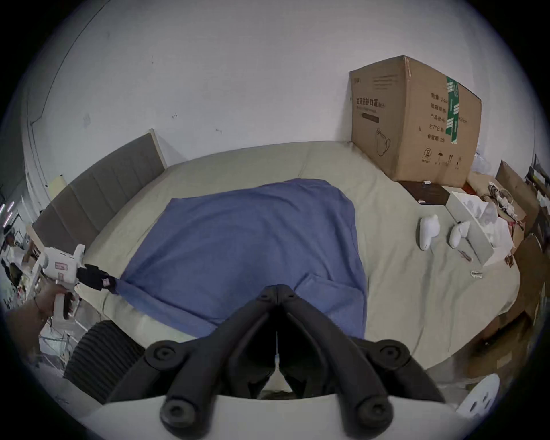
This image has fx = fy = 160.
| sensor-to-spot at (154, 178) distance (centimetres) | 103.0 |
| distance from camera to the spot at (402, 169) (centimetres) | 48.9 |
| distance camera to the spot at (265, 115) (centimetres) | 92.5 |
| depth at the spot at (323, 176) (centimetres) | 58.2 |
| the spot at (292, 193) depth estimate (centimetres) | 47.8 |
